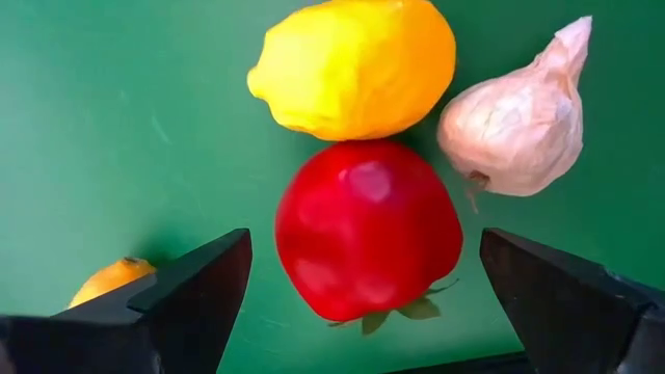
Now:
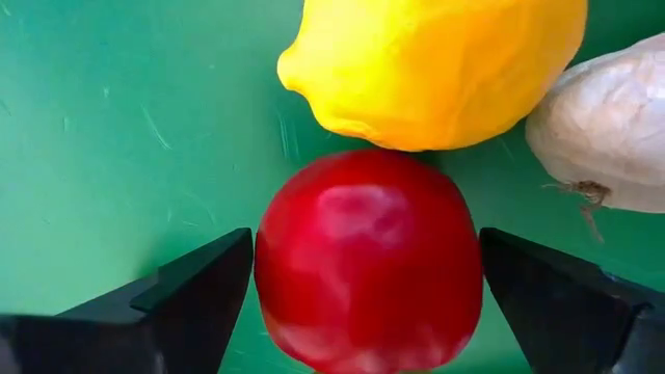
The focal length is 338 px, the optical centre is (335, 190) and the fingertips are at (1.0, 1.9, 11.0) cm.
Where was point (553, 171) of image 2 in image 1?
[453, 163]
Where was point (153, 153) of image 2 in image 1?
[157, 150]
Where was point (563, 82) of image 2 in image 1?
[457, 98]
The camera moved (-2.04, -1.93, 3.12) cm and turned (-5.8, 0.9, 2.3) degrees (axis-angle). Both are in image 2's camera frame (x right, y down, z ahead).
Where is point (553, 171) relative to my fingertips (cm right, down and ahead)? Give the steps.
Same point in image 1: (453, 163)
Lens distortion: small
Without the rotation = (453, 163) rotated by (5.8, -0.9, -2.3) degrees = (447, 124)
Disparity in x = 447 - 553 = -106 px
Pixels from centre = 447 - 335 = 112 px
Depth = (focal length * move right - pixels from centre * move ahead) / disparity = (338 * (-2.04) - 112 * 3.12) / (-106) = (-689.52 - 349.44) / (-106) = -1038.96 / (-106) = 9.8 cm
Right of the camera = (x - centre x) * depth / focal length = (553 - 335) * 9.8 / 338 = 6.3 cm
Down from the camera = (y - centre y) * depth / focal length = (171 - 190) * 9.8 / 338 = -0.6 cm
From the fingertips = (right, down, depth) - fingertips = (6.3, -0.6, 9.8) - (1.0, 1.9, 11.0) = (5.3, -2.5, -1.2) cm
Would the fingertips close on that exact spot? no
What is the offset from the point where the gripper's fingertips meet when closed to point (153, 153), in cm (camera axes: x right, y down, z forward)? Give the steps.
Same point in image 1: (157, 150)
Lens distortion: small
Without the rotation = (157, 150) rotated by (5.8, -0.9, -2.3) degrees = (145, 122)
Disparity in y = 122 - 153 = -31 px
Pixels from centre = 122 - 190 = -68 px
Depth = (focal length * move down - pixels from centre * move ahead) / disparity = (338 * (-1.93) - (-68) * 3.12) / (-31) = (-652.34 - (-212.16)) / (-31) = -440.18 / (-31) = 14.2 cm
Right of the camera = (x - centre x) * depth / focal length = (153 - 335) * 14.2 / 338 = -7.6 cm
Down from the camera = (y - centre y) * depth / focal length = (153 - 190) * 14.2 / 338 = -1.6 cm
From the fingertips = (right, down, depth) - fingertips = (-7.6, -1.6, 14.2) - (1.0, 1.9, 11.0) = (-8.6, -3.5, 3.2) cm
Would the fingertips close on that exact spot? no
